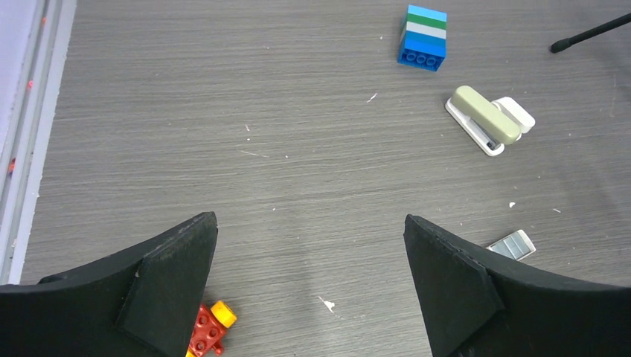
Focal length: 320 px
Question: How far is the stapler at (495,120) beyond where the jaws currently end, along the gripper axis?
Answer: approximately 9.8in

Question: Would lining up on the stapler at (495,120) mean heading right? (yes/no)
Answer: yes

